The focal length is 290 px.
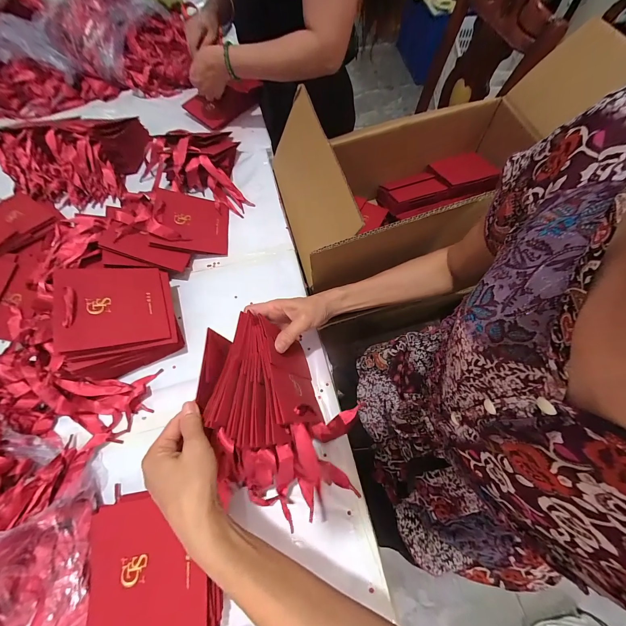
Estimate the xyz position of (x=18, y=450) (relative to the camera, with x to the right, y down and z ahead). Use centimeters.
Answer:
(-41.9, 19.6, 41.0)

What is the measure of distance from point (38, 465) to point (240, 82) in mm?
828

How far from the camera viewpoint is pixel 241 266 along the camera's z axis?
57.1 centimetres

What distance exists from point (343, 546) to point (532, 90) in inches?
39.08

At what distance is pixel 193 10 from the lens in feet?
3.738

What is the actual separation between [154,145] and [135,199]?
0.193 metres

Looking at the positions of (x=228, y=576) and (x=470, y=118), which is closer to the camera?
(x=228, y=576)

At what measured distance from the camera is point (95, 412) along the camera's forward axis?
446mm

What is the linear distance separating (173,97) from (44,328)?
0.795m

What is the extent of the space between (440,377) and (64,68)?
1.250 metres

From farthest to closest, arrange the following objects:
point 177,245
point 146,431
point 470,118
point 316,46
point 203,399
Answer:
point 470,118
point 316,46
point 177,245
point 146,431
point 203,399

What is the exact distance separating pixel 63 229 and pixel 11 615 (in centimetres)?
53.1

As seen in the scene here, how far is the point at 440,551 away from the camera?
1.429 ft

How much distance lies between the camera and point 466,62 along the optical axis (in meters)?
0.963

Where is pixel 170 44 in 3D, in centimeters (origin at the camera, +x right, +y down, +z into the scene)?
(-46.1, -86.8, 93.3)

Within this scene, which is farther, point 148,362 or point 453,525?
point 148,362

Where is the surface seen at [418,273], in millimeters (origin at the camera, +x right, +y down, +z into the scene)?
(162, -61, 440)

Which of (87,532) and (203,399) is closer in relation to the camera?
(203,399)

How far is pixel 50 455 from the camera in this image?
0.421 metres

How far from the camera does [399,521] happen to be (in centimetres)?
45.7

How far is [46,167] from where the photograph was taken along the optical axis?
2.141ft

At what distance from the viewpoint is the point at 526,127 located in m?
0.733

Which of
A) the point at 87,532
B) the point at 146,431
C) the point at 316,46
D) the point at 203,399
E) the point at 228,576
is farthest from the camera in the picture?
the point at 316,46
